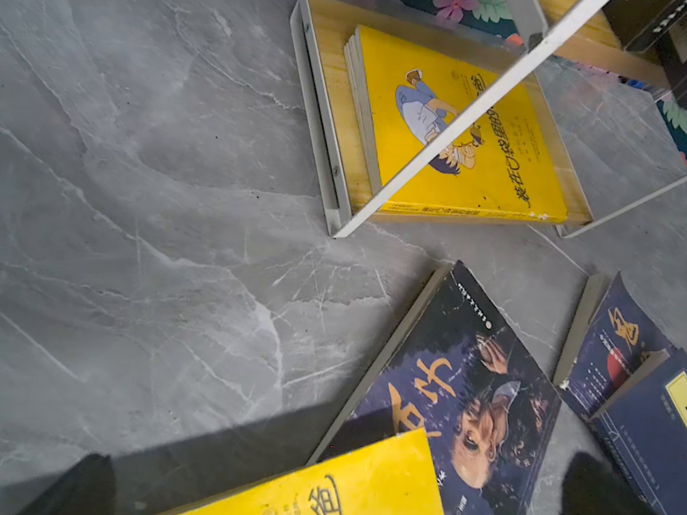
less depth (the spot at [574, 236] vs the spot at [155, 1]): spot at [155, 1]
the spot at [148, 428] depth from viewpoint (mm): 255
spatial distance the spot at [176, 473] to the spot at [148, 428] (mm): 27
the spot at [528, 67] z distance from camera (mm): 190
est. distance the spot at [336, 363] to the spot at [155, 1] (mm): 295
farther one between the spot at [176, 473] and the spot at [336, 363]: spot at [336, 363]
